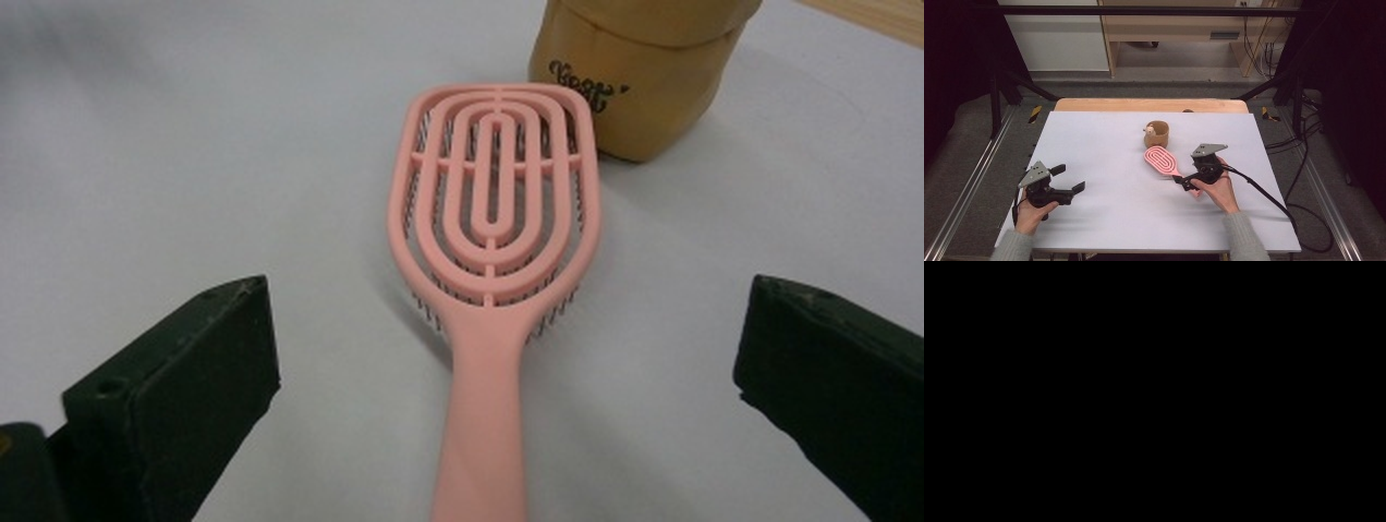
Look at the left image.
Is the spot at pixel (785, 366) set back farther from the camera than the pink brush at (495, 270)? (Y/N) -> N
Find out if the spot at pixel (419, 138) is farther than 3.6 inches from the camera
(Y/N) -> Y
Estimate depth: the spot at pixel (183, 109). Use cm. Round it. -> Maybe 26 centimeters.
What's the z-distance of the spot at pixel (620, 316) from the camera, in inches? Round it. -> Somewhere near 7 inches.
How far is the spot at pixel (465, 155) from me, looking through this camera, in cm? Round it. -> The depth is 18 centimeters.
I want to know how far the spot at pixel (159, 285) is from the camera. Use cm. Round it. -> Approximately 19 centimeters.
